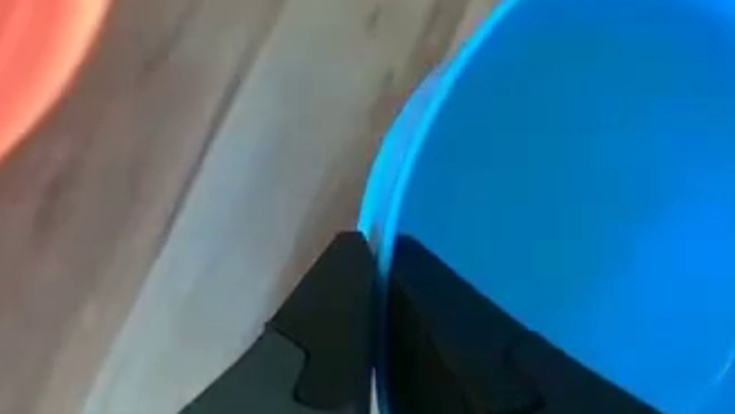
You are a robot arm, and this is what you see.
- larger camera distance point (115, 156) or point (320, 354): point (115, 156)
- depth of point (715, 133) (centimetres): 14.4
- closer to viewer point (277, 271) vs point (628, 205): point (628, 205)
- line length point (277, 271) to point (115, 156) (centimetres): 4.3
- sensor-to-point (313, 169) distance (centimetres): 16.4
- point (628, 205) to point (320, 354) straight line (centimetres): 9.1
- point (360, 133) depth (centimetres): 16.8
